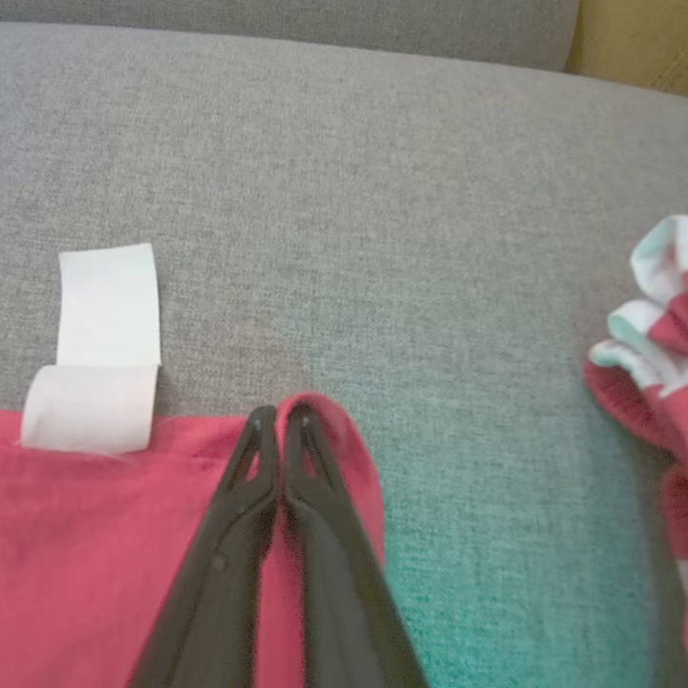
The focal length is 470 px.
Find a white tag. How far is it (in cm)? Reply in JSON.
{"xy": [89, 407], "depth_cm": 10.6}
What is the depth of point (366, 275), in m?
0.131
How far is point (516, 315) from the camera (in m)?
0.129
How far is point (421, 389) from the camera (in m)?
0.120
